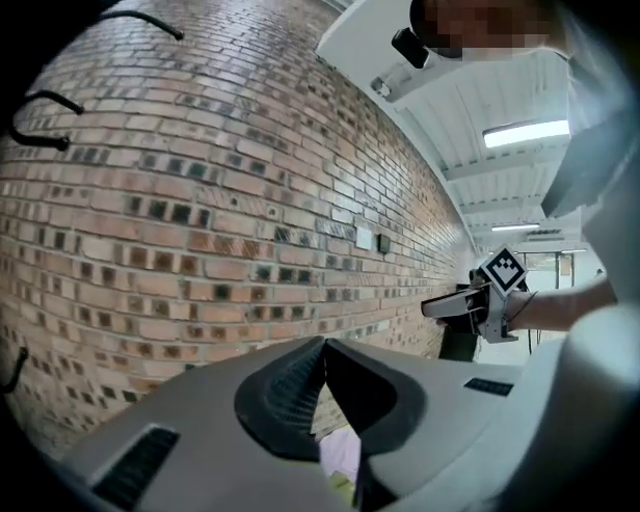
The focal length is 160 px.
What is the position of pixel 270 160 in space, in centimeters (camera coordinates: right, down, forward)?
(-16.4, -31.5, 45.9)

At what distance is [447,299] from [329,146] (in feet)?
2.266

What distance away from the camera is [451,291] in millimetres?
1833

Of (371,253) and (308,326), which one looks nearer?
(308,326)

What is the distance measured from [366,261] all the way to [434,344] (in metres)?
1.754

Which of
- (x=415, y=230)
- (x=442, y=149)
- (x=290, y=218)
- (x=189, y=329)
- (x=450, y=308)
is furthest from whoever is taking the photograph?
(x=442, y=149)

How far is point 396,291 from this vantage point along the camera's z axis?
0.870 m

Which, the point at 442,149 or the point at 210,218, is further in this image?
the point at 442,149

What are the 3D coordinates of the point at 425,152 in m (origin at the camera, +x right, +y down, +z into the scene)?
(1.159, -1.164, 1.344)

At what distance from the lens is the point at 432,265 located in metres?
1.278

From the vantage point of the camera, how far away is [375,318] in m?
0.755

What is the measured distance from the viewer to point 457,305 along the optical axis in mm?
202

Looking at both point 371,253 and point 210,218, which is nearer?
point 210,218

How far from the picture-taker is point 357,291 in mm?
675

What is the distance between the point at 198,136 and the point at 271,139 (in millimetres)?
234

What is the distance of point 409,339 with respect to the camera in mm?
1030

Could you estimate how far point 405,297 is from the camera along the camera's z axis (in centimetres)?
95.0

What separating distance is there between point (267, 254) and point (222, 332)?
26.2 centimetres

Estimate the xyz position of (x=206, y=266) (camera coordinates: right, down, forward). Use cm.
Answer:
(-30.0, 2.7, 36.2)

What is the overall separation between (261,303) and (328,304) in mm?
256

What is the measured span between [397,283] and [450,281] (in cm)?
161.6

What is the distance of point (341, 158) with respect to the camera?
0.633m

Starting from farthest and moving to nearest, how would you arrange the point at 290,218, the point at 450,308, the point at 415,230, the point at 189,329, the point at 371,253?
1. the point at 415,230
2. the point at 371,253
3. the point at 290,218
4. the point at 189,329
5. the point at 450,308
